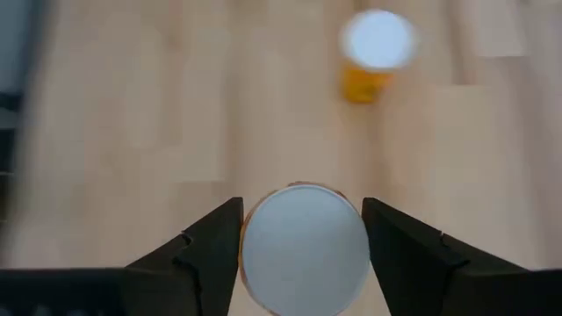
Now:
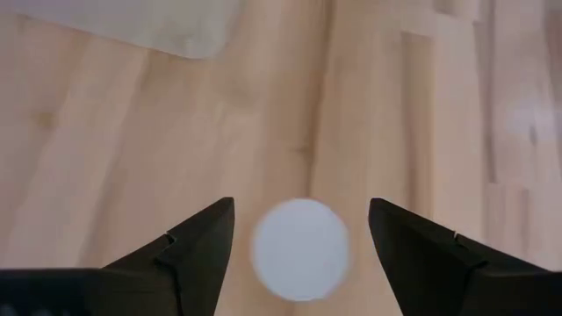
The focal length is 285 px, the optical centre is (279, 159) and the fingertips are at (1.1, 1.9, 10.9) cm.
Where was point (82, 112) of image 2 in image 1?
[196, 32]
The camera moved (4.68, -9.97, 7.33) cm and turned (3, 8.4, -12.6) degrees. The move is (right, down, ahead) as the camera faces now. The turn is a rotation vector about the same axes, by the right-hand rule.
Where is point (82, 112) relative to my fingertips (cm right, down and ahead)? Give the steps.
Match in image 1: (196, 32)
Lens distortion: small
Without the rotation = (196, 32) rotated by (-3, -8.4, 12.6) degrees = (181, 24)
Disparity in x = 181 - 82 = 99 px
Pixels from centre = 181 - 279 = -98 px
Depth = (focal length · move right - pixels from centre · move ahead) / disparity = (285 · 4.68 - (-98) · 7.33) / 99 = (1333.8 - (-718.34)) / 99 = 2052.14 / 99 = 20.7 cm
Right of the camera ≈ -14.5 cm
Down from the camera ≈ -3.4 cm
From the fingertips = (right, down, depth) - fingertips = (-14.5, -3.4, 20.7) - (1.1, 1.9, 10.9) = (-15.6, -5.3, 9.8) cm
Between the fingers? no
